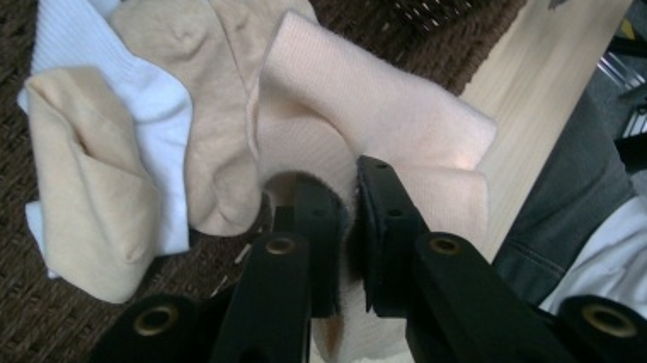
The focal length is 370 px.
Wider than 0.03 m? I mean the beige sock located at [97, 190].
Yes.
What's the camera depth reading for the beige sock located at [97, 190]? Use a full sentence.
Relative to the camera, the beige sock located at [97, 190] sits at a depth of 0.185 m.
Before I go further, how long is the beige sock located at [97, 190]? Use a full sentence.
At full length, the beige sock located at [97, 190] measures close to 0.131 m.
